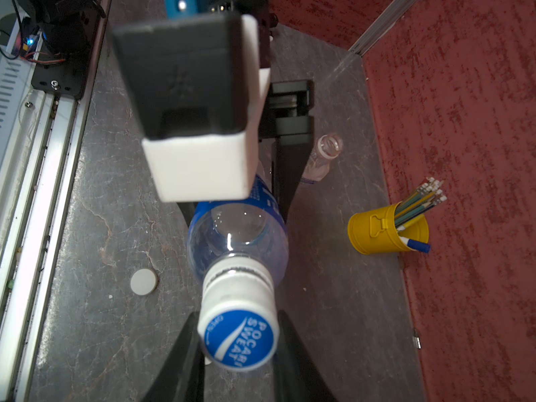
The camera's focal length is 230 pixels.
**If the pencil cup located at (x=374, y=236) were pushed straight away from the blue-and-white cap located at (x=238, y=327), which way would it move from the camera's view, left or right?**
Right

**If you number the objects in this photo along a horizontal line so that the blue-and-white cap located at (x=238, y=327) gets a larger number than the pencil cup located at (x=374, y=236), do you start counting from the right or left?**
Right

